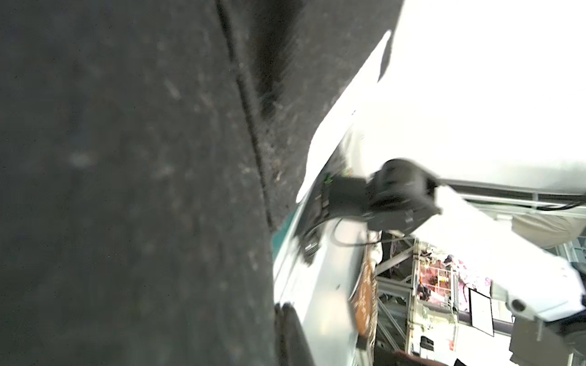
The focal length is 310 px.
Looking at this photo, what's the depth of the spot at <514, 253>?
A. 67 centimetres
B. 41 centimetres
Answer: B.
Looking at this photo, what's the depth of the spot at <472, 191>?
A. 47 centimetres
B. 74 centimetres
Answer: B.
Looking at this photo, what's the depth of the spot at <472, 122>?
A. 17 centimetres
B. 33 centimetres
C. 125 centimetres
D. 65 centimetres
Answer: D.
